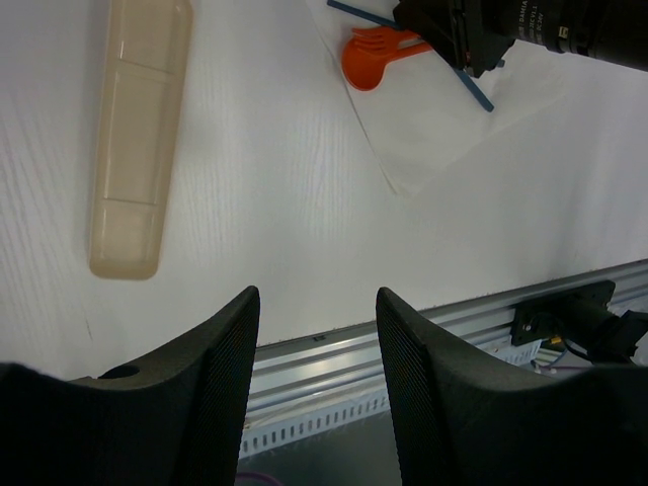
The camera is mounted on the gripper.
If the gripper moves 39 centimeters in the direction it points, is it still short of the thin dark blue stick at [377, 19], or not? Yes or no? No.
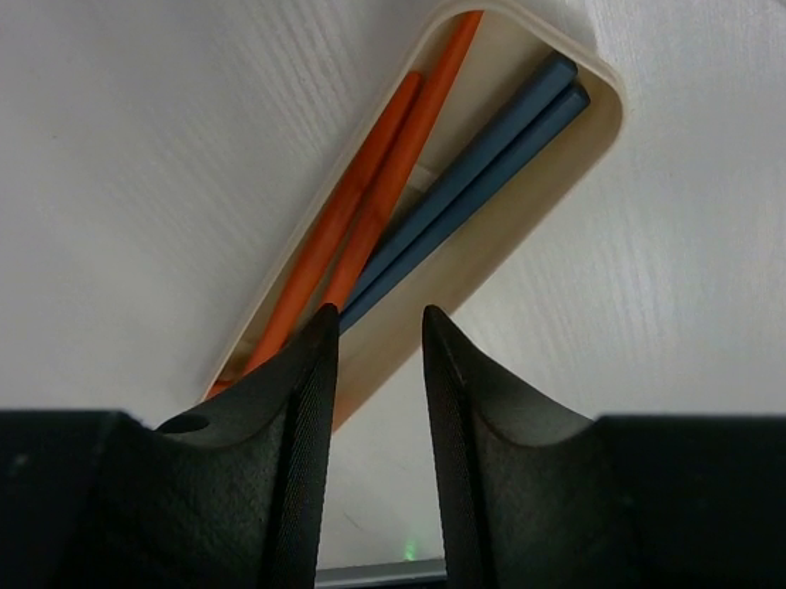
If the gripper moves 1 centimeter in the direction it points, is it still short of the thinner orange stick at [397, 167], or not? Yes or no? Yes.
